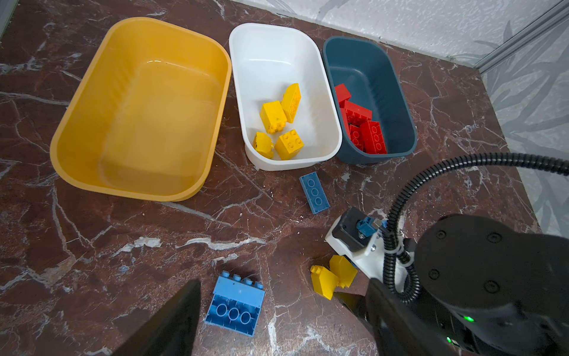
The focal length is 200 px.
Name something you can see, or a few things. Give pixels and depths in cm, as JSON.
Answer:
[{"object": "thin blue plate", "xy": [313, 192], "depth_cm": 34.8}, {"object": "teal tub", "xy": [363, 67], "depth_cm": 46.3}, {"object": "yellow tub", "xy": [147, 123], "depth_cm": 30.7}, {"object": "white tub", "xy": [271, 55], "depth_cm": 39.9}]

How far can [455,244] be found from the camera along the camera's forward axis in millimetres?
128

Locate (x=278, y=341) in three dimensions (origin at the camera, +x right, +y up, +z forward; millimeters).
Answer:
(-6, -215, 278)

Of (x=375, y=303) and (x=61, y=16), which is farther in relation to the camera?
(x=61, y=16)

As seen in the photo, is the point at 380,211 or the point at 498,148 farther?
the point at 498,148

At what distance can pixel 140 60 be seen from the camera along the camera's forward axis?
0.32 m

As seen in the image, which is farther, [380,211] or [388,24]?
[388,24]

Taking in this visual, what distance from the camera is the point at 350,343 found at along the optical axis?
304 mm

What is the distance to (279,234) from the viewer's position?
32.1 cm

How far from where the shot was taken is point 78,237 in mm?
250

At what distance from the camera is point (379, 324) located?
0.08 meters

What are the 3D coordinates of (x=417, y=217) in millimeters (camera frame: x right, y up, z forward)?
(276, -77, 409)

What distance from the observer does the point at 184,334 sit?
0.267 ft

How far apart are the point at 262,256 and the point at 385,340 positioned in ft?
0.79

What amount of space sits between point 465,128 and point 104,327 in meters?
0.82

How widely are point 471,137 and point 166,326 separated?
0.74 metres

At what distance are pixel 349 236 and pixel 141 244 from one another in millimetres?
266

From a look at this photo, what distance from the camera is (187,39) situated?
31.0 cm
